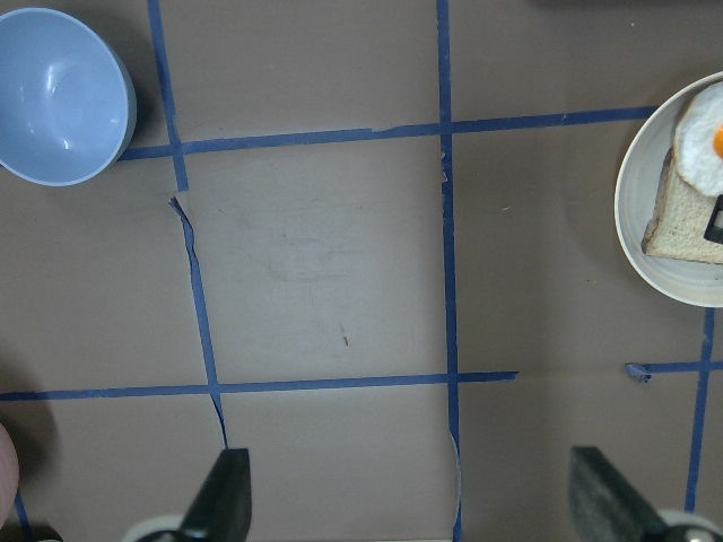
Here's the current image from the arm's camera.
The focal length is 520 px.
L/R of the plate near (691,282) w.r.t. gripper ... right
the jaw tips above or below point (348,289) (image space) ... below
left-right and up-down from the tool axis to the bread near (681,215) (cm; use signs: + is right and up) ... (25.4, 7.4)
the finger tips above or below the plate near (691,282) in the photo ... below
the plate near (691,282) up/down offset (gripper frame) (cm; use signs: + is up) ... 1.4
